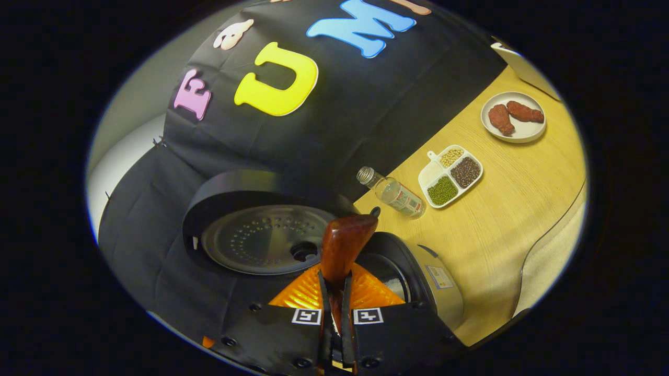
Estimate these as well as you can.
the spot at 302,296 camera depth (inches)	3.2
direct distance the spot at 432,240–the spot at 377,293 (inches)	12.3
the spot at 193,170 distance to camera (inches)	29.2
